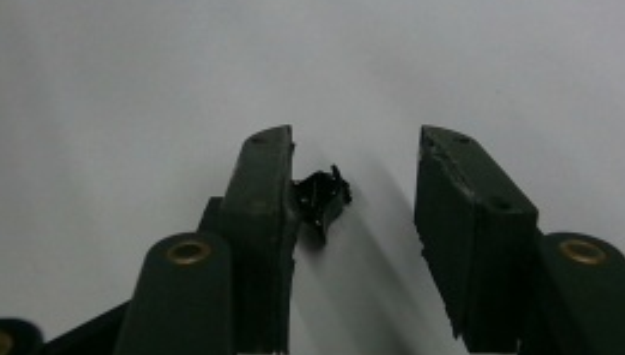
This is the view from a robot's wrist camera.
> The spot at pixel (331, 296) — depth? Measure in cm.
11.0
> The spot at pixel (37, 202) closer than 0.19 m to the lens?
Yes
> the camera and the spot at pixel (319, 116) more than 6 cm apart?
Yes
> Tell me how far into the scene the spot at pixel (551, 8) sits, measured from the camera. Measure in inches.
5.3
